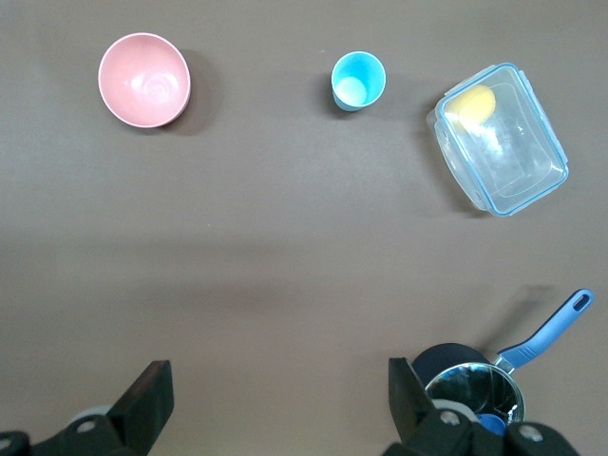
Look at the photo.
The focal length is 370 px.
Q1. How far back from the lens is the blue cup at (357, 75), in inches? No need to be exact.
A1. Roughly 23 in

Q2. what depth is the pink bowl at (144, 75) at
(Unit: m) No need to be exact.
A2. Roughly 0.57 m

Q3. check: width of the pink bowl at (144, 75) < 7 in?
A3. Yep

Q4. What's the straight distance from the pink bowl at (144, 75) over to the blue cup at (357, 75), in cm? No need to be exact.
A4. Roughly 33 cm

